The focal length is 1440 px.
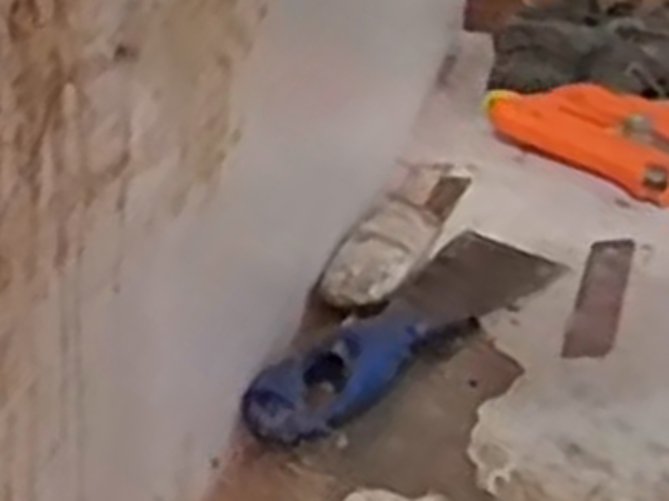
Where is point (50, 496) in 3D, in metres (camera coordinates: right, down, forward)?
(-0.063, 0.055, 0.316)

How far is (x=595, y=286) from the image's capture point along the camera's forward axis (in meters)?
0.599

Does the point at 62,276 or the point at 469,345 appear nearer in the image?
the point at 62,276

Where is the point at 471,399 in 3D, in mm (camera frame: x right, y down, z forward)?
(49, 54, 530)

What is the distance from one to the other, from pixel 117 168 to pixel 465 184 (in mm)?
368

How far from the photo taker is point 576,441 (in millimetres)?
512

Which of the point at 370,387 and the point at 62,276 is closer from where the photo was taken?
the point at 62,276

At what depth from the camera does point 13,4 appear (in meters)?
0.246

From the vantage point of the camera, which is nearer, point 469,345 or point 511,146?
point 469,345

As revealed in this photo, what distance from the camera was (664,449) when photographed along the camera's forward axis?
513mm

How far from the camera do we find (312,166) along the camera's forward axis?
68.7 cm

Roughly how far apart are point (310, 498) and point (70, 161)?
8.54 inches

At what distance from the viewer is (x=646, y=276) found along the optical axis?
619 millimetres

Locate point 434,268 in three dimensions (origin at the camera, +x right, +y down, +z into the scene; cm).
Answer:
(4.1, 0.7, 60.0)

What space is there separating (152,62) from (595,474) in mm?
242

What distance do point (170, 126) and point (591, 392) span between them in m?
0.245

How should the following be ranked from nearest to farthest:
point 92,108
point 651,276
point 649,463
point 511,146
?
point 92,108, point 649,463, point 651,276, point 511,146

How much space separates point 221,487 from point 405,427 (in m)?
0.076

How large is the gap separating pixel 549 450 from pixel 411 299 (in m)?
0.095

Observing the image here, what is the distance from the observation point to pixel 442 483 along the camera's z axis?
1.600ft

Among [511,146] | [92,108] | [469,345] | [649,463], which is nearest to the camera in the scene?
[92,108]

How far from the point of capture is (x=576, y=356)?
1.833 feet

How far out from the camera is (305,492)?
47.7 cm
